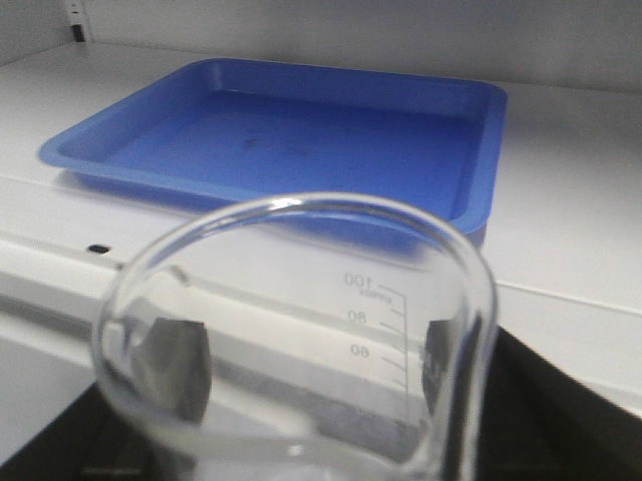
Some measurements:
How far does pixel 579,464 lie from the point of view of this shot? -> 0.068 meters
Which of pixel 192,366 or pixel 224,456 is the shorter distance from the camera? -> pixel 224,456
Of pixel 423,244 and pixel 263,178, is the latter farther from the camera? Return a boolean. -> true
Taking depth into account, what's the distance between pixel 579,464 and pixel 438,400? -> 0.025 meters
